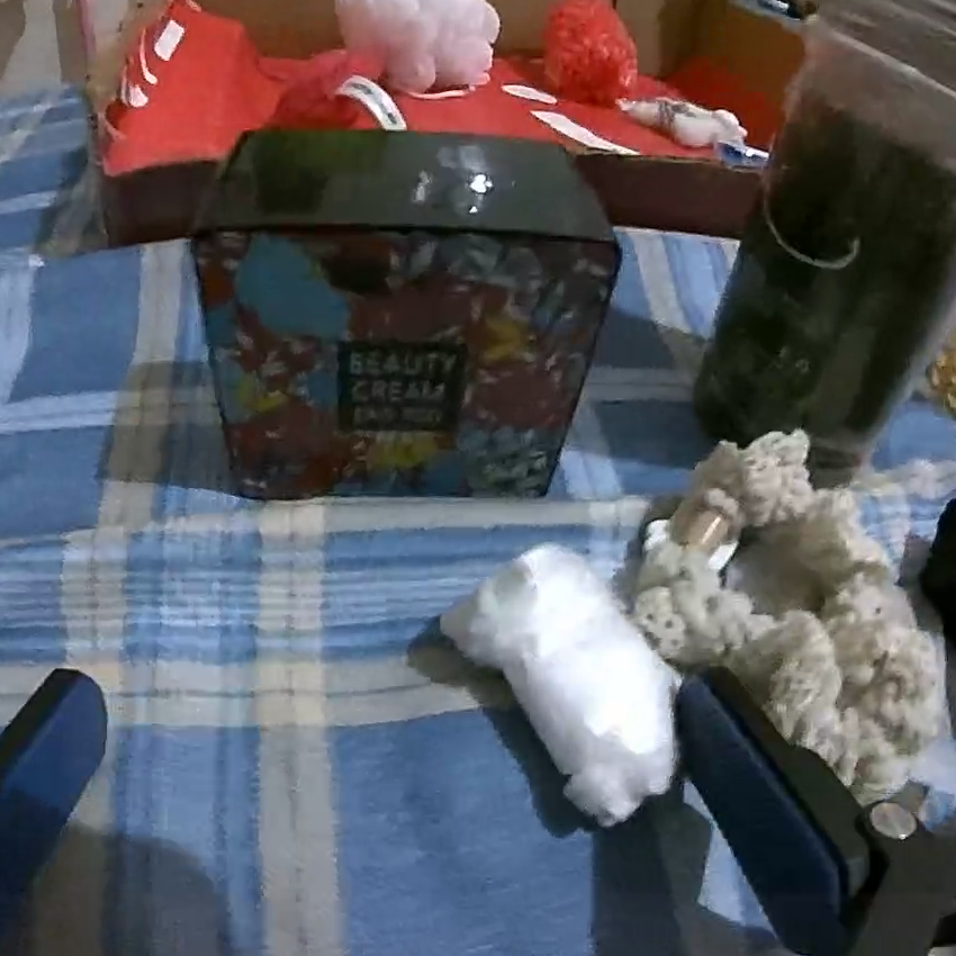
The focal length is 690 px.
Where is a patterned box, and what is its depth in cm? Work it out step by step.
Pixel: (407, 297)
Endpoints: (205, 314), (603, 314)
Apparent size = 603 - 205 = 398 px
Real size ≈ 6.7 cm
Depth = focal length · real size / apparent size = 690 · 6.7 / 398 = 11.6 cm
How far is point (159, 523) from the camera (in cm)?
12.7
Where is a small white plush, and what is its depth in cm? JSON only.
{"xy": [595, 688], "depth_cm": 10.0}
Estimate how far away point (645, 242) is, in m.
0.21
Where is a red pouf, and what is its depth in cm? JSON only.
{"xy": [588, 48], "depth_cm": 32.3}
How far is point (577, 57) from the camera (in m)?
0.33
